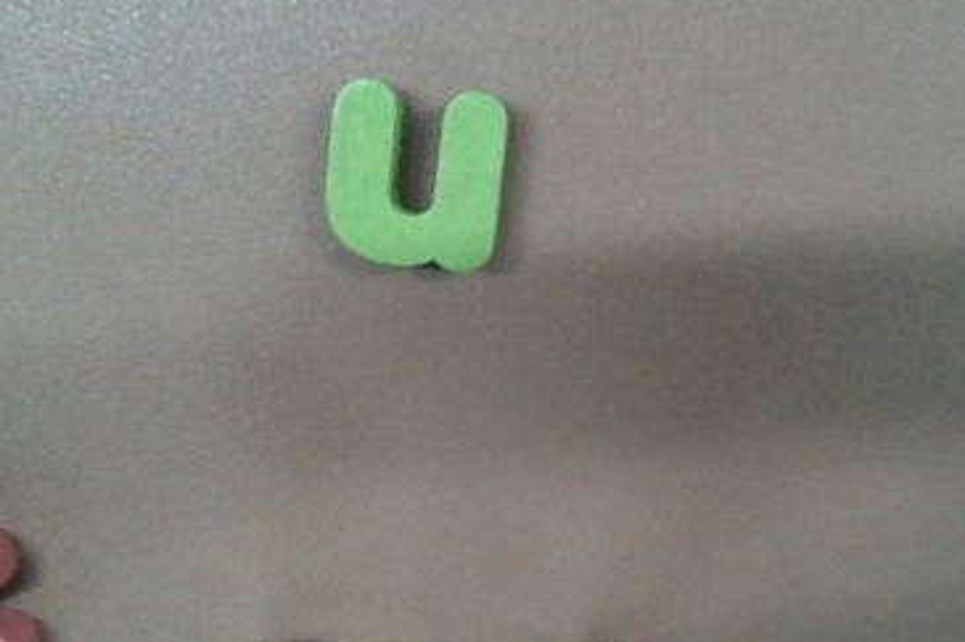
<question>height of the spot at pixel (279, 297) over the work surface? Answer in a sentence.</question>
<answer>It's 0.0 inches up.</answer>
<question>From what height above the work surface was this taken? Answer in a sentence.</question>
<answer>It's 5.7 inches up.</answer>
